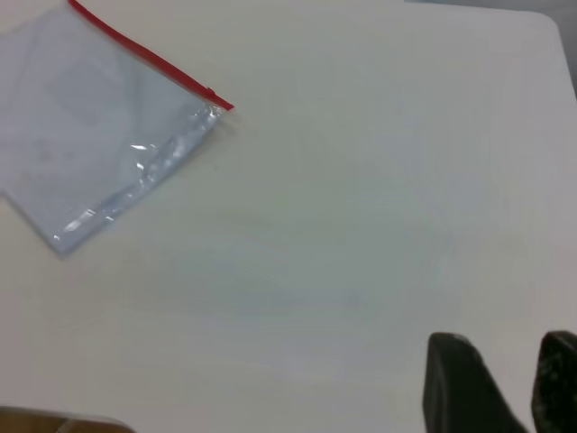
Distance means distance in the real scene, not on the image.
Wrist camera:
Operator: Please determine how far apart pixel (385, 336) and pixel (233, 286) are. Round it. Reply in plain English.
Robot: A straight line from pixel (385, 336) to pixel (233, 286) would be 6 in long.
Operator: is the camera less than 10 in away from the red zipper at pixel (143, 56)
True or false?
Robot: False.
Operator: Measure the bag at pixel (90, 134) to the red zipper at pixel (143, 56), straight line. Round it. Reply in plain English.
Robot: The actual distance between the bag at pixel (90, 134) and the red zipper at pixel (143, 56) is close to 5 in.
